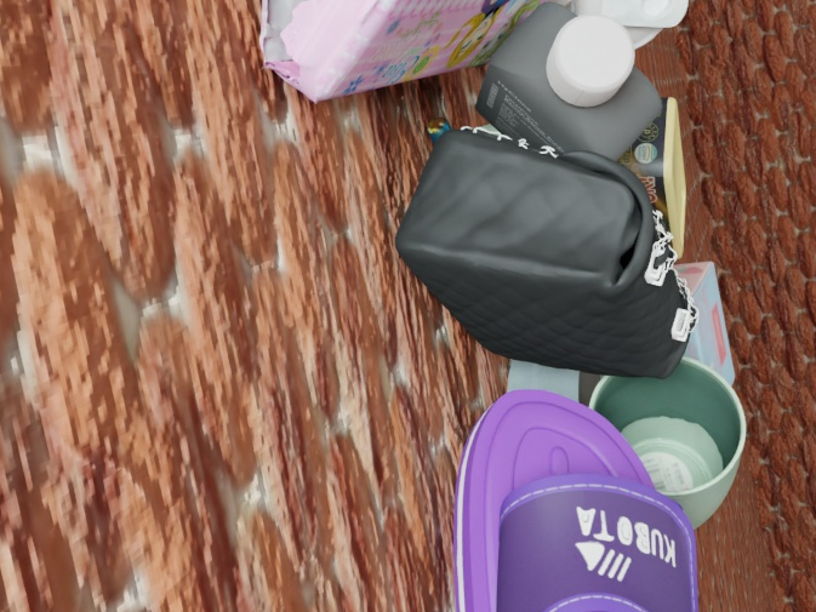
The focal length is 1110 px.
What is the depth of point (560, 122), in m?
0.545
